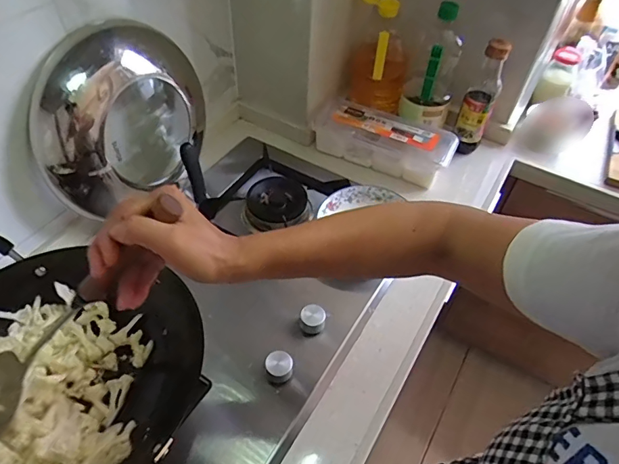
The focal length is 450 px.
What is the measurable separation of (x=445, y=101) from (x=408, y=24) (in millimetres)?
172

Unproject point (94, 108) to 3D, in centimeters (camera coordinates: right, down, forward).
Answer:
(-36.5, -21.0, 76.8)

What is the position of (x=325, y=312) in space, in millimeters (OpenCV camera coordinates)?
(23, 119, 668)

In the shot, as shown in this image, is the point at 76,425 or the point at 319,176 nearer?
the point at 76,425

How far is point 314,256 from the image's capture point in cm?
39.1

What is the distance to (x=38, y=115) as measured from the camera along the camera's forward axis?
2.091 ft

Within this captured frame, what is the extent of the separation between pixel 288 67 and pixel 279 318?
0.964 m

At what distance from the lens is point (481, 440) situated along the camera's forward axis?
1613 millimetres

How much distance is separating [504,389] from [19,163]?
150.5cm

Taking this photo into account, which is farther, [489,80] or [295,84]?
[295,84]

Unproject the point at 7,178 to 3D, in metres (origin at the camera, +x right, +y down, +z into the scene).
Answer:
(-0.413, -0.073, 0.617)

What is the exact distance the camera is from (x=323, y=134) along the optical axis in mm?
912

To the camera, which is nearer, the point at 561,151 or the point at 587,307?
the point at 587,307

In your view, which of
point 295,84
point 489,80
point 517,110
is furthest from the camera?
point 295,84

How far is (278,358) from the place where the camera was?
610 millimetres

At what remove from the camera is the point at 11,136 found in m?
0.606

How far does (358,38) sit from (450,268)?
0.832 metres

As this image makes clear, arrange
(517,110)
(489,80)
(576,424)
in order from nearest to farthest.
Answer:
(576,424), (489,80), (517,110)

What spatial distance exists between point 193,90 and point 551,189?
2.417 feet

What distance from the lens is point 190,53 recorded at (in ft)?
2.927

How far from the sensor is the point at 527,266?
32.3cm

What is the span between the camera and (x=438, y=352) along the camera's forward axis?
1495mm

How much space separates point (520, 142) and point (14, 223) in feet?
3.191
